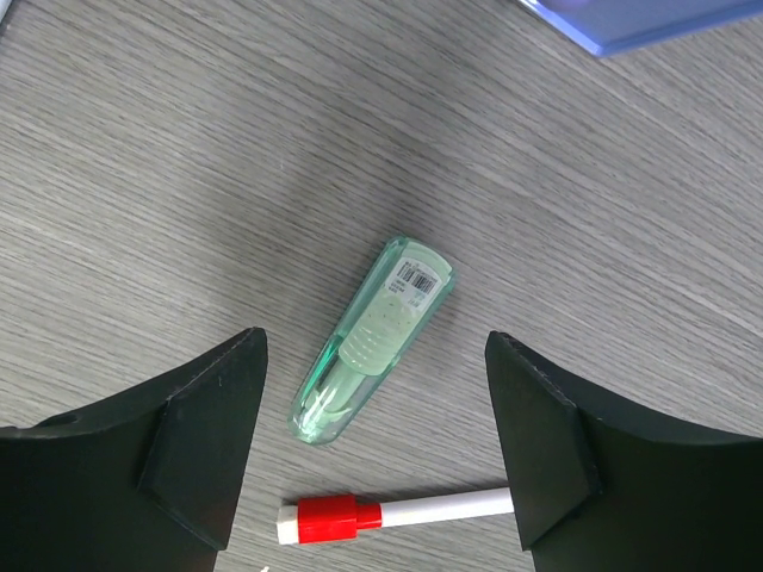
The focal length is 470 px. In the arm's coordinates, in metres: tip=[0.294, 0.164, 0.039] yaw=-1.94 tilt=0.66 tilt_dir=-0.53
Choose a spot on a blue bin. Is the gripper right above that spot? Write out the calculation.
Blue bin: at (608, 26)
Where the gripper would land: (371, 330)
Gap right in the picture ≈ 0.072 m
Gap up in the picture ≈ 0.096 m
Picture right, in the arm's axes = (cos(yaw), sin(yaw)) = (cos(-1.94), sin(-1.94)) = (-0.361, -0.933)
Picture up, in the arm's axes = (-sin(yaw), cos(yaw)) = (0.933, -0.361)
Move = gap right · picture right + gap up · picture up = 0.072 · (-0.361, -0.933) + 0.096 · (0.933, -0.361) = (0.064, -0.102) m
Target = tip + move = (0.294, 0.164) + (0.064, -0.102) = (0.358, 0.062) m
Distance to move = √(0.064² + (-0.102)²) = 0.120 m
Lined up (within 0.02 m)? 0.120 ≥ 0.02, so no
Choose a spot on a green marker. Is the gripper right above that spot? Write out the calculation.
Green marker: at (409, 280)
Where the gripper would land: (371, 330)
Gap right in the picture ≈ 0.012 m
Gap up in the picture ≈ 0.018 m
Picture right, in the arm's axes = (cos(yaw), sin(yaw)) = (cos(-1.94), sin(-1.94)) = (-0.361, -0.933)
Picture up, in the arm's axes = (-sin(yaw), cos(yaw)) = (0.933, -0.361)
Move = gap right · picture right + gap up · picture up = 0.012 · (-0.361, -0.933) + 0.018 · (0.933, -0.361) = (0.012, -0.018) m
Target = tip + move = (0.294, 0.164) + (0.012, -0.018) = (0.306, 0.146) m
Distance to move = √(0.012² + (-0.018)²) = 0.022 m
Lined up (within 0.02 m)? 0.022 ≥ 0.02, so no
